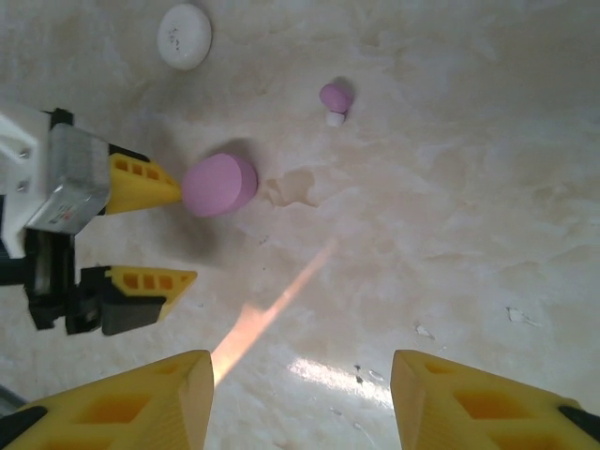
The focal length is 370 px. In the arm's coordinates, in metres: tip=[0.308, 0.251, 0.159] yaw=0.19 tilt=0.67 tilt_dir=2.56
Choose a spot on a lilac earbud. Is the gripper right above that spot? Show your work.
Lilac earbud: pixel (336, 97)
Spot straight below the gripper: (422, 286)
Offset right in the image ≈ -0.049 m
Offset up in the image ≈ 0.118 m
Image right, in the arm's axes = (cos(yaw), sin(yaw)) = (cos(0.19), sin(0.19)) = (0.982, 0.189)
Image up, in the arm's axes = (-sin(yaw), cos(yaw)) = (-0.189, 0.982)
Move = offset right * image right + offset up * image up = -0.049 * (0.982, 0.189) + 0.118 * (-0.189, 0.982) = (-0.070, 0.107) m
New position = tip + move = (0.308, 0.251) + (-0.070, 0.107) = (0.238, 0.358) m
Length of the move = sqrt((-0.070)^2 + 0.107^2) = 0.128 m
Lined up (within 0.02 m)? 0.128 >= 0.02, so no
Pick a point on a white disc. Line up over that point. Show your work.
White disc: pixel (184, 37)
Spot straight below the gripper: (422, 286)
Offset right in the image ≈ -0.172 m
Offset up in the image ≈ 0.186 m
Image right, in the arm's axes = (cos(yaw), sin(yaw)) = (cos(0.19), sin(0.19)) = (0.982, 0.189)
Image up, in the arm's axes = (-sin(yaw), cos(yaw)) = (-0.189, 0.982)
Move = offset right * image right + offset up * image up = -0.172 * (0.982, 0.189) + 0.186 * (-0.189, 0.982) = (-0.204, 0.150) m
New position = tip + move = (0.308, 0.251) + (-0.204, 0.150) = (0.104, 0.401) m
Length of the move = sqrt((-0.204)^2 + 0.150^2) = 0.253 m
Lined up before the move (within 0.02 m)? 0.253 >= 0.02, so no
